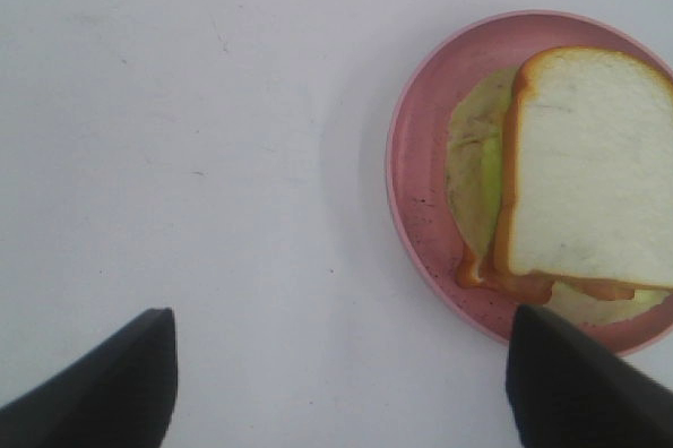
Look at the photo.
**How far does the sandwich @ (592,179) sit to either side of the jaws? A rough figure will do. Write numbers in words.**
right fourteen centimetres

**how far ahead of the gripper tips is the sandwich @ (592,179) along its axis
A rough figure will do. Write numbers in words.**
nineteen centimetres

